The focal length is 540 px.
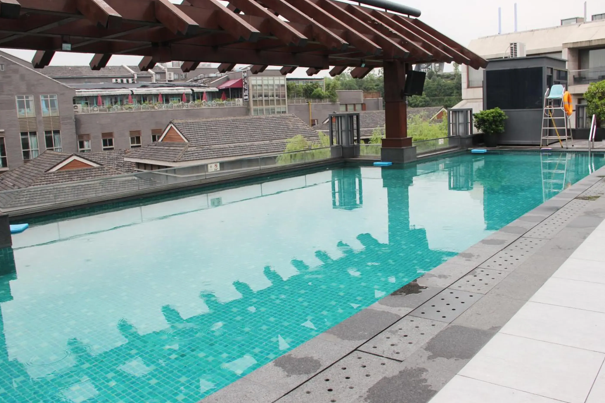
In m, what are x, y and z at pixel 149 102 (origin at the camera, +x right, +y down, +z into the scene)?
(-15.65, -10.10, 55.13)

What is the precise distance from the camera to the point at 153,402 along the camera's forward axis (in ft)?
13.3

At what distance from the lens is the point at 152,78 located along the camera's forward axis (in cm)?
7701

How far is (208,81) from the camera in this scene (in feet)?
256

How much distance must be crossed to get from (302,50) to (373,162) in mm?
7247

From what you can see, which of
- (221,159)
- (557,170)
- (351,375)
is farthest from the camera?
(221,159)

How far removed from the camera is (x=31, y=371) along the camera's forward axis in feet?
15.3

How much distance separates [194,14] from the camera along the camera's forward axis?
8.07 meters

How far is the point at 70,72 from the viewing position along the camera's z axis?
69996 mm

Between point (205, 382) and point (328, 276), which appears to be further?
point (328, 276)

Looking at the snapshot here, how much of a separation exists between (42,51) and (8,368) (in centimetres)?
637

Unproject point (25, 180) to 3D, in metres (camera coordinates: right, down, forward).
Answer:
(-9.58, -0.72, 18.70)

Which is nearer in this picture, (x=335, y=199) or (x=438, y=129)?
(x=335, y=199)

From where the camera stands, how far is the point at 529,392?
328 cm

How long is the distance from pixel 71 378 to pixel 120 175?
841 cm

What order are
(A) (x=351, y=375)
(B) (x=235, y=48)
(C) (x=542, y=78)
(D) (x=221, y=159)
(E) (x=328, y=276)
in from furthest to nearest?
(D) (x=221, y=159) → (C) (x=542, y=78) → (B) (x=235, y=48) → (E) (x=328, y=276) → (A) (x=351, y=375)

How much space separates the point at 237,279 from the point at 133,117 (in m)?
47.4

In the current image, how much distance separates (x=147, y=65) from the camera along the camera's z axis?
33.7 ft

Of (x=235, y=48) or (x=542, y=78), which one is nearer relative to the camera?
(x=235, y=48)

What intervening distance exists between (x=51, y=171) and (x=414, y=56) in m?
13.0

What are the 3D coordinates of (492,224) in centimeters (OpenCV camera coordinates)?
(324, 40, 912)

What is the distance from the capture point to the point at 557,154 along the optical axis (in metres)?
18.8

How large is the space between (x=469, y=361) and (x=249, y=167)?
12.4 meters
